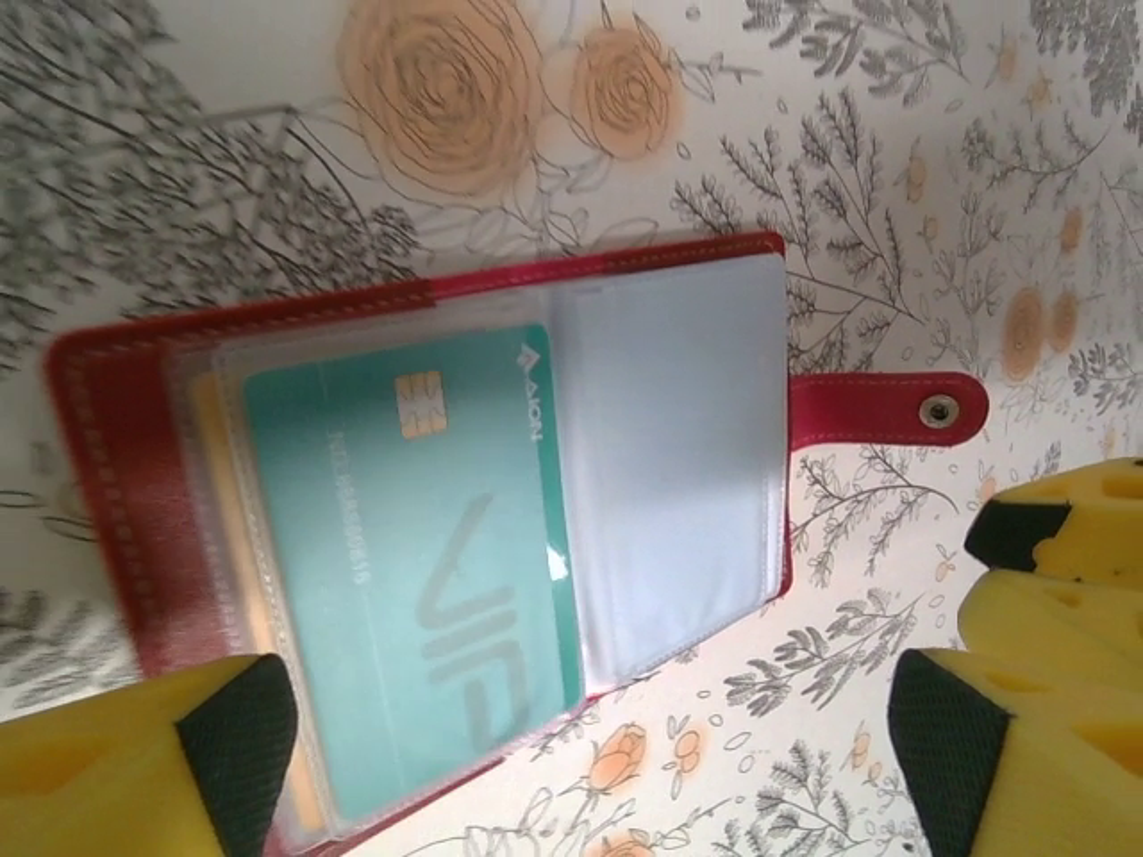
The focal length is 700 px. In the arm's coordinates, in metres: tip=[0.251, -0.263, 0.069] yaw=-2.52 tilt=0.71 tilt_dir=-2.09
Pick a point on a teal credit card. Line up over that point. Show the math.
Teal credit card: pixel (420, 536)
Going straight down, the gripper lands at: (440, 583)
Error right in the image ≈ -0.004 m
Error up in the image ≈ 0.010 m
Image right, in the arm's axes = (cos(yaw), sin(yaw)) = (cos(-2.52), sin(-2.52)) = (-0.813, -0.582)
Image up, in the arm's axes = (-sin(yaw), cos(yaw)) = (0.582, -0.813)
Move = error right × image right + error up × image up = -0.004 × (-0.813, -0.582) + 0.010 × (0.582, -0.813) = (0.009, -0.006) m
New position = tip + move = (0.251, -0.263) + (0.009, -0.006) = (0.260, -0.269) m
Length of the move = √(0.009² + (-0.006)²) = 0.011 m
Lined up before moving (within 0.02 m)? 0.011 < 0.02, so yes
